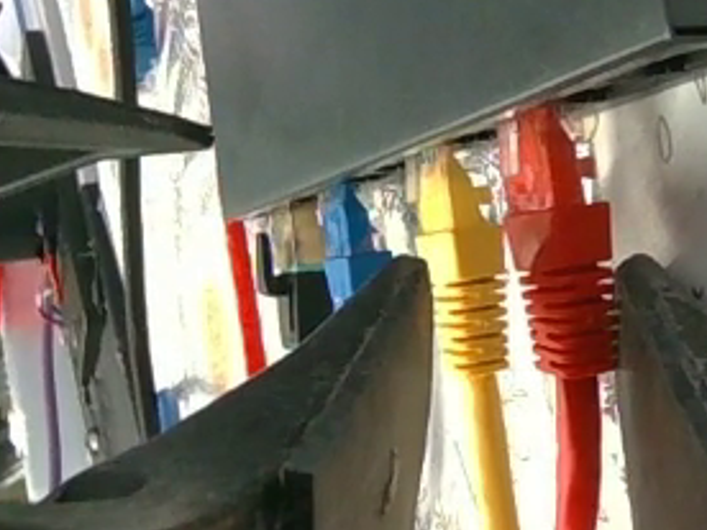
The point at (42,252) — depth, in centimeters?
about 63.1 centimeters
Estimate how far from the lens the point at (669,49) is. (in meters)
about 0.105 meters
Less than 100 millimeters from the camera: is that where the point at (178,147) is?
no
